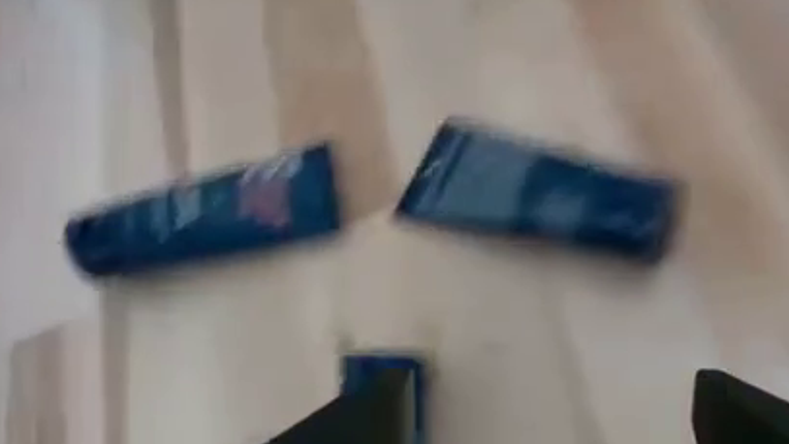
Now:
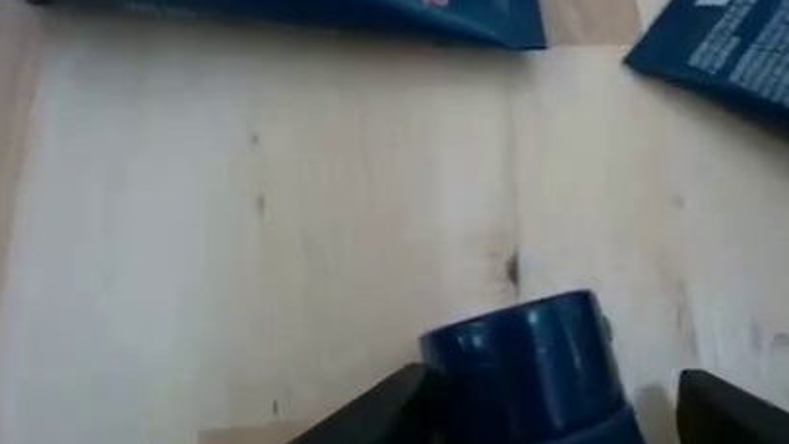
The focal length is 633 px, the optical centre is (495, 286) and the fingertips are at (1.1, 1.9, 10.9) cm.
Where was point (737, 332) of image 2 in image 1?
[465, 349]
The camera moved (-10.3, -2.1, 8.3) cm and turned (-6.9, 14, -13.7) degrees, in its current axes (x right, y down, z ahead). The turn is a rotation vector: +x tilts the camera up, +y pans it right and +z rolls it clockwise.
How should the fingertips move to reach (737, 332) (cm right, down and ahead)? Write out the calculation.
In image 1: (465, 349)
Lens distortion: small
With the camera's turn undone = (465, 349) rotated by (6.9, -14, 13.7) degrees = (301, 246)
Shift in x = 301 - 737 = -436 px
Pixels from centre = 301 - 495 = -194 px
Depth = (focal length × move right - pixels from centre × move ahead) / shift = (633 × (-10.3) - (-194) × 8.3) / (-436) = (-6519.9 - (-1610.2)) / (-436) = -4909.7 / (-436) = 11.3 cm
Right of the camera = (x - centre x) × depth / focal length = (737 - 495) × 11.3 / 633 = 4.3 cm
Down from the camera = (y - centre y) × depth / focal length = (332 - 286) × 11.3 / 633 = 0.8 cm
From the fingertips = (right, down, depth) - fingertips = (4.3, 0.8, 11.3) - (1.1, 1.9, 10.9) = (3.2, -1.1, 0.4) cm
Between the fingers? maybe
